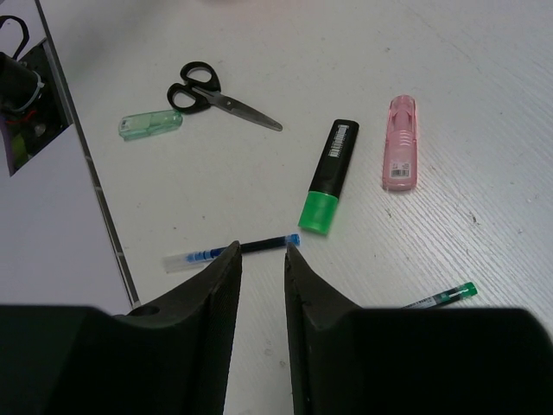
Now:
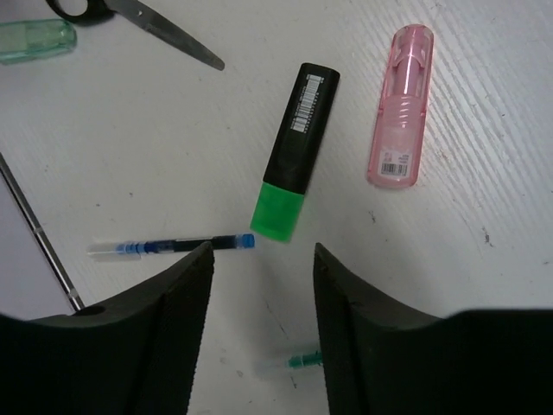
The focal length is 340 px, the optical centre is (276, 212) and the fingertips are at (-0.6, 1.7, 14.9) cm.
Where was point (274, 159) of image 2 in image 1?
[317, 175]
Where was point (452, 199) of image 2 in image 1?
[444, 194]
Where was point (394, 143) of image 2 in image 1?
[398, 157]
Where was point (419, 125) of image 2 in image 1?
[413, 146]
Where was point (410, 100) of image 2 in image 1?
[405, 132]
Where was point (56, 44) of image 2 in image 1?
[168, 124]
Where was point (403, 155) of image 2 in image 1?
[404, 163]
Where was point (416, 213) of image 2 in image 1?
[419, 206]
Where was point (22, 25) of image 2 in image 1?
[149, 114]
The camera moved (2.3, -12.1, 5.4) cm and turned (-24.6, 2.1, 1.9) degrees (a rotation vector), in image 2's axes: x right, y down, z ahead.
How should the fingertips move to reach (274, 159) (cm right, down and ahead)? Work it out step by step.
Same point in image 1: (317, 175)
Lens distortion: small
Corrected for the turn = (317, 175) rotated by (24.6, -2.1, -1.9) degrees = (306, 8)
Shift in y = 8 - 159 = -151 px
Pixels from centre = 8 - 212 = -204 px
Depth = (focal length * move down - pixels from centre * move ahead) / shift = (340 * (-12.1) - (-204) * 5.4) / (-151) = (-4114 - (-1101.6)) / (-151) = -3012.4 / (-151) = 19.9 cm
Right of the camera = (x - centre x) * depth / focal length = (274 - 276) * 19.9 / 340 = -0.1 cm
Down from the camera = (y - centre y) * depth / focal length = (159 - 212) * 19.9 / 340 = -3.1 cm
Offset = (right, down, depth) - fingertips = (-0.1, -3.1, 19.9) - (-0.6, 1.7, 14.9) = (0.5, -4.8, 5.0) cm
Would closing now pinch that exact spot? no
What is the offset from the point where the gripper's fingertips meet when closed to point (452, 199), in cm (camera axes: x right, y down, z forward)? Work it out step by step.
Same point in image 1: (444, 194)
Lens distortion: small
Corrected for the turn = (444, 194) rotated by (24.6, -2.1, -1.9) degrees = (446, 30)
Shift in y = 30 - 199 = -169 px
Pixels from centre = 30 - 212 = -182 px
Depth = (focal length * move down - pixels from centre * move ahead) / shift = (340 * (-12.1) - (-182) * 5.4) / (-169) = (-4114 - (-982.8)) / (-169) = -3131.2 / (-169) = 18.5 cm
Right of the camera = (x - centre x) * depth / focal length = (452 - 276) * 18.5 / 340 = 9.6 cm
Down from the camera = (y - centre y) * depth / focal length = (199 - 212) * 18.5 / 340 = -0.7 cm
Offset = (right, down, depth) - fingertips = (9.6, -0.7, 18.5) - (-0.6, 1.7, 14.9) = (10.2, -2.4, 3.6) cm
Would closing now pinch that exact spot? no
